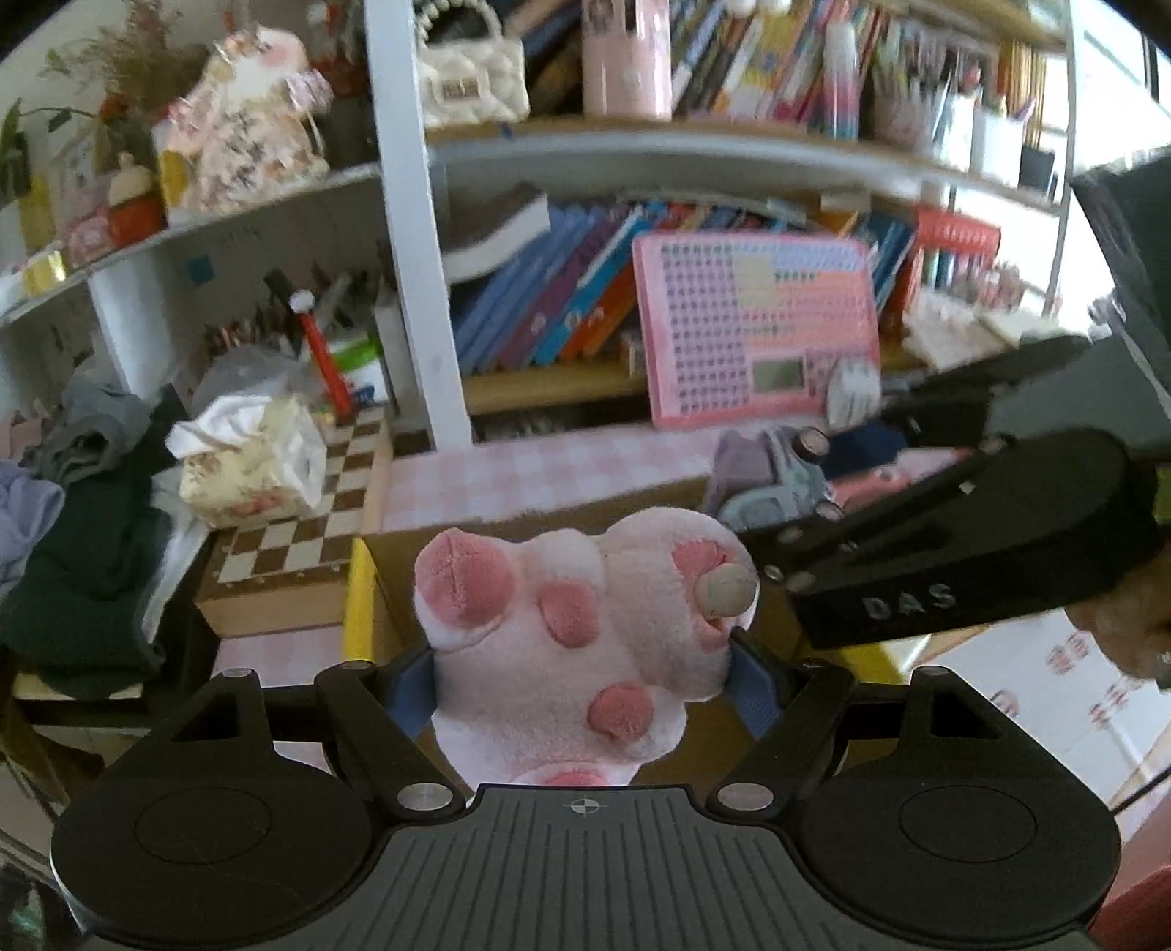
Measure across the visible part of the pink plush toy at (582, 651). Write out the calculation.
Physical size: about 7.0 cm
Opposite edges: (436, 667), (727, 637)
Apparent size = sqrt((727 - 436)^2 + (667 - 637)^2) = 293 px
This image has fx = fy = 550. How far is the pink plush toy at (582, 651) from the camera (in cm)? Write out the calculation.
Depth = focal length * physical size / apparent size = 550 * 7.0 / 293 = 13.1 cm
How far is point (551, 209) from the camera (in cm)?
53.2
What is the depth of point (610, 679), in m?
0.12
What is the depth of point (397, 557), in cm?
29.8
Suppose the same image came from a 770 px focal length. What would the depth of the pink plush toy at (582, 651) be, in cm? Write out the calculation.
Depth = focal length * physical size / apparent size = 770 * 7.0 / 293 = 18.4 cm
